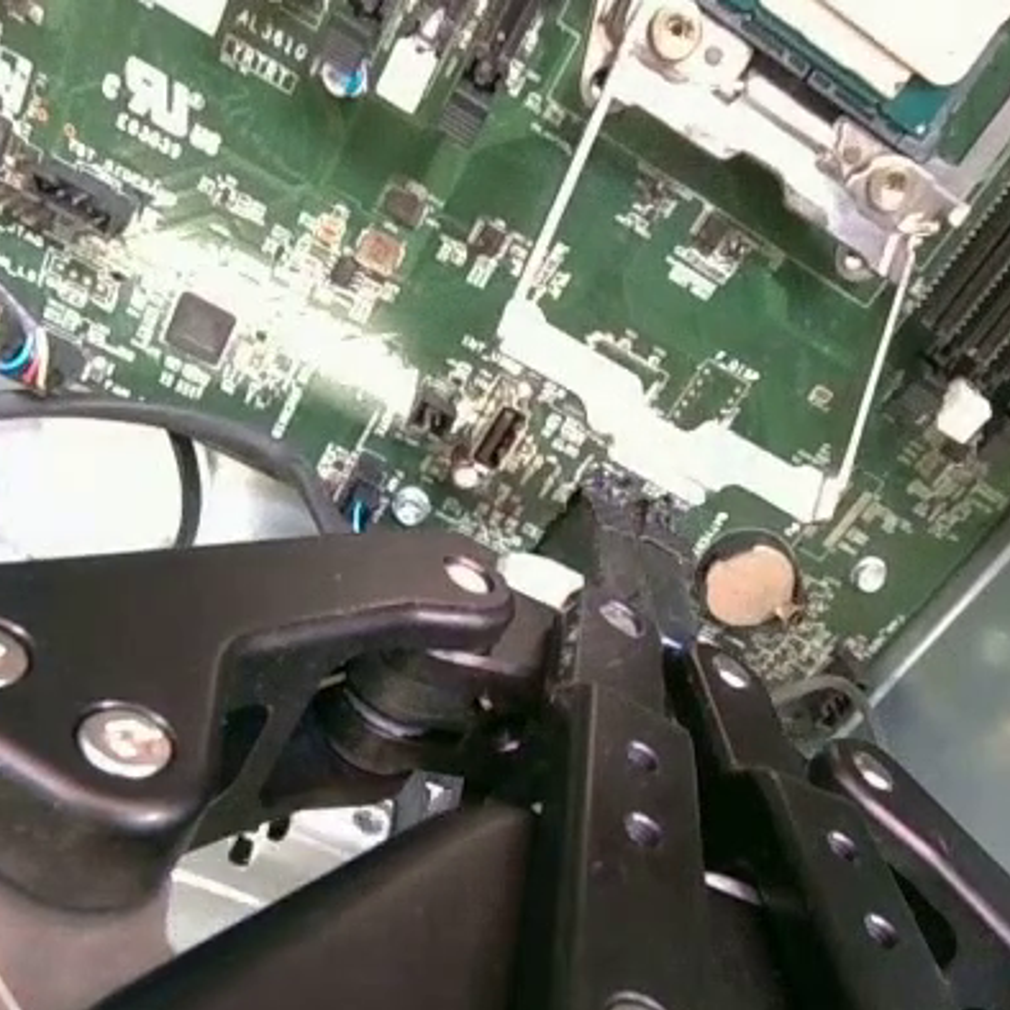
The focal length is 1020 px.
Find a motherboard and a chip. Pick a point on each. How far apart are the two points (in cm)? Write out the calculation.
Motherboard: at (816, 267), depth ≈ 18.9 cm
Chip: at (201, 326), depth ≈ 19.2 cm
Difference across the image ≈ 11.6 cm
Depth difference = 19.2 - 18.9 = 0.3 cm
Distance = √(difference across the image² + depth difference²) = √(11.6² + 0.3²) = 11.6 cm
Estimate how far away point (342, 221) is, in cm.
18.3
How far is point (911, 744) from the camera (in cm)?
21.7
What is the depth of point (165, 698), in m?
0.07
